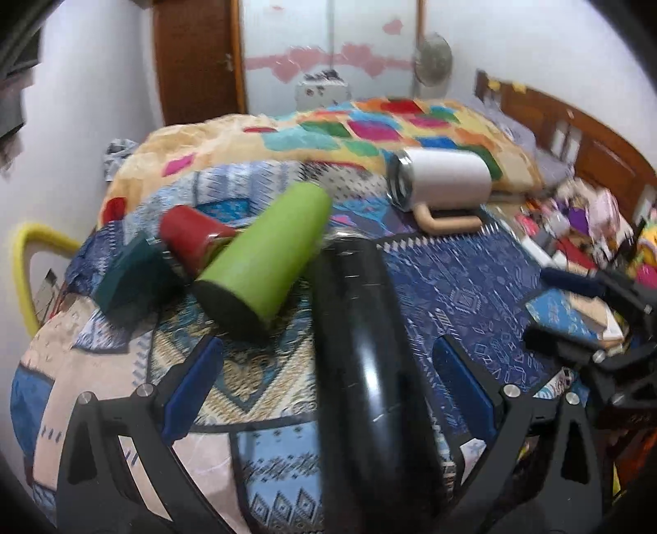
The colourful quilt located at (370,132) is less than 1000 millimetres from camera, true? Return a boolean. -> True
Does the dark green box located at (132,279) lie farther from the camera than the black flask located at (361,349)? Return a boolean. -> True
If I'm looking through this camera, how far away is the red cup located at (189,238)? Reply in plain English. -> From where the picture was taken, the red cup located at (189,238) is about 210 millimetres away.
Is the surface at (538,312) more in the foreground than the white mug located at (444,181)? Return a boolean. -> True
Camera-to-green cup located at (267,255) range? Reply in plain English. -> The estimated depth of the green cup located at (267,255) from the camera is 185 millimetres.
